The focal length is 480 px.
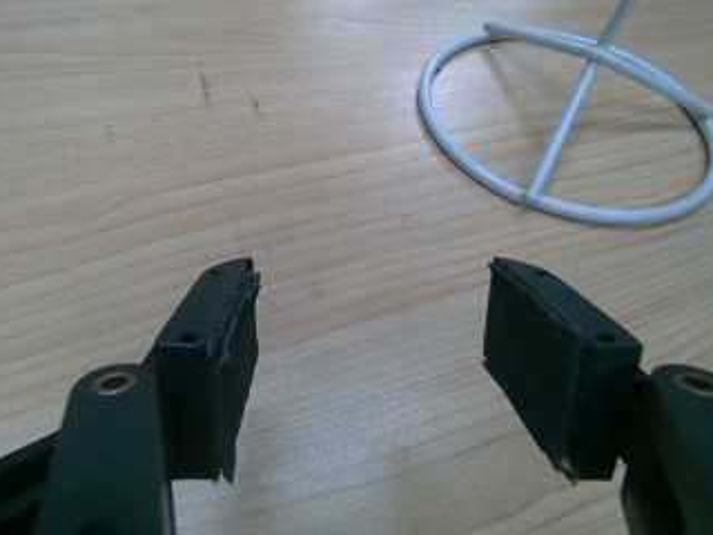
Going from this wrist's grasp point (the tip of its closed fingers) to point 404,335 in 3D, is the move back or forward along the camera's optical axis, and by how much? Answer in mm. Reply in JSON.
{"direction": "forward", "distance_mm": 43}

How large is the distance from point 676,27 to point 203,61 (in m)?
0.269

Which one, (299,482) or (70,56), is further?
(70,56)

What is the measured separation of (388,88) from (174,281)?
0.455ft

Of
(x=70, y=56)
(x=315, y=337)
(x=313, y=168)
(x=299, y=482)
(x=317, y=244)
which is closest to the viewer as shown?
(x=299, y=482)

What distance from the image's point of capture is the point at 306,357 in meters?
0.148

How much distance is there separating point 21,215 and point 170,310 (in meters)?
0.071

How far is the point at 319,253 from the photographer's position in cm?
17.0

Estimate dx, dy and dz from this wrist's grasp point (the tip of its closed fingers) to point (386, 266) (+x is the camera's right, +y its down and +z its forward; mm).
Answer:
(9, -7, 58)

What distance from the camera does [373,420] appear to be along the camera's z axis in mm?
140

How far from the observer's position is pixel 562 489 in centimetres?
13.6

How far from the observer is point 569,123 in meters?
0.201

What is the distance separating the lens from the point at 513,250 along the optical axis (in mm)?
182

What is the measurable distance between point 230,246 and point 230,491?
0.080 m

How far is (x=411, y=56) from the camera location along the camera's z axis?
0.809 feet

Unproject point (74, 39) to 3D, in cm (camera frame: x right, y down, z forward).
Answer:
(-13.9, -11.3, 22.5)

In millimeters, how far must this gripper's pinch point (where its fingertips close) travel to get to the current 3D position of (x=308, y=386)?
44

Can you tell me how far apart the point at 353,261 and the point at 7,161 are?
5.54 inches

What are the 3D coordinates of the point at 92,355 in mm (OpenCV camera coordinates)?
(-79, 27, 139)

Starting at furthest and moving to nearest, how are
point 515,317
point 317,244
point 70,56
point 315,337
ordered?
point 70,56 → point 317,244 → point 315,337 → point 515,317

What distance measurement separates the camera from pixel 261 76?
224mm

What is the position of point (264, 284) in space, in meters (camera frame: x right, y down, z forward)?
(-0.031, 0.006, 0.161)

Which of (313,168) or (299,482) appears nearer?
(299,482)

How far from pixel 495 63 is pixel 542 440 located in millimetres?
217

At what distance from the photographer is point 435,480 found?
5.21 inches

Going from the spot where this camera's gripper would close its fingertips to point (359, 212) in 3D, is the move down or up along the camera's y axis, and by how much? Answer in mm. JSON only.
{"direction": "up", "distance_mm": 27}
